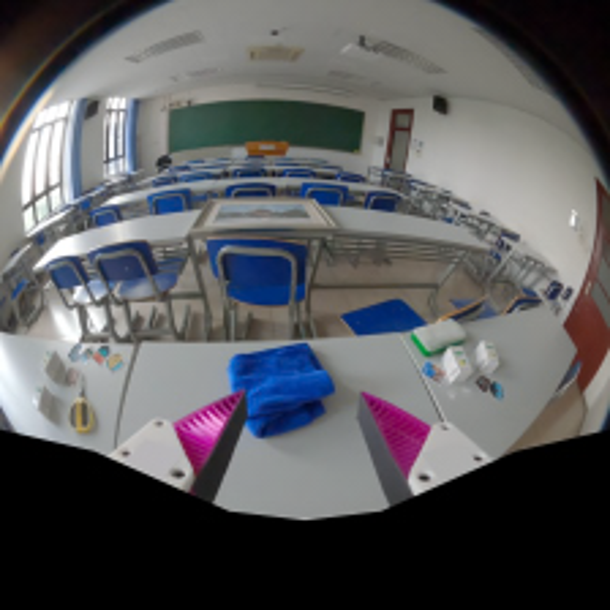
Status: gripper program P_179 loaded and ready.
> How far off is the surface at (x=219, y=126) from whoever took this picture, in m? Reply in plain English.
The surface at (x=219, y=126) lies at roughly 4.69 m from the camera.
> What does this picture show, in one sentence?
A gripper is poised over a folded cloth on a desk in a classroom with rows of chairs and a board on the far wall.
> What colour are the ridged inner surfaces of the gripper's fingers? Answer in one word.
Pink
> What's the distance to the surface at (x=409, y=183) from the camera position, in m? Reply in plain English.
In this image, the depth of the surface at (x=409, y=183) is roughly 3.73 m.
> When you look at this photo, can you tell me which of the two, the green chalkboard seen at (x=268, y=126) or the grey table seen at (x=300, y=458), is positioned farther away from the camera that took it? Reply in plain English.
Of the green chalkboard seen at (x=268, y=126) and the grey table seen at (x=300, y=458), the one sitting further away is the green chalkboard.
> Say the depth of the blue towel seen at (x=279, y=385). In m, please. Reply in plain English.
The camera sees the blue towel seen at (x=279, y=385) at a depth of 0.37 m.
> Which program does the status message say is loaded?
P_179
